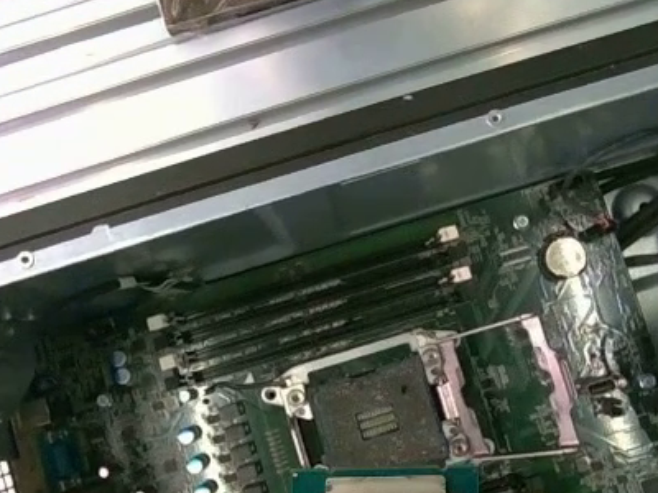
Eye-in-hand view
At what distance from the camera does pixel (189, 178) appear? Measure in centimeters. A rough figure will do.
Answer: 19 centimeters.
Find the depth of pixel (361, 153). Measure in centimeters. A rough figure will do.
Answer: 19 centimeters.
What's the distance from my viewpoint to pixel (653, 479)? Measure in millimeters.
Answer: 307 millimeters.
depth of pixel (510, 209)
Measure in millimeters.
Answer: 331 millimeters.
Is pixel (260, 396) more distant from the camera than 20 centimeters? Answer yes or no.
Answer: Yes.
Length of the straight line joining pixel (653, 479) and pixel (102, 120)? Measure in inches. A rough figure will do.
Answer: 14 inches.
